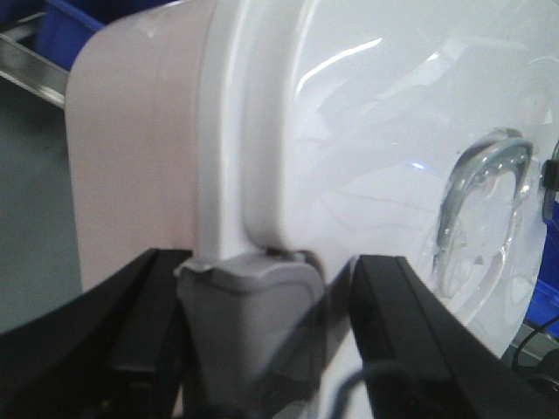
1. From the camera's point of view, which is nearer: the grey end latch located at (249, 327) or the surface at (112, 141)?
the grey end latch located at (249, 327)
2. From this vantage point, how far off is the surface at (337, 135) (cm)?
10.2 centimeters
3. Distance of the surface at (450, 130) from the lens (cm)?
13.9 centimeters
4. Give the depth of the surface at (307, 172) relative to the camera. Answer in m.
0.097 meters
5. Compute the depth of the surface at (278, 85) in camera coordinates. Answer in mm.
89 millimeters
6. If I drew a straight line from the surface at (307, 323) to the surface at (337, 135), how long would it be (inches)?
1.8 inches
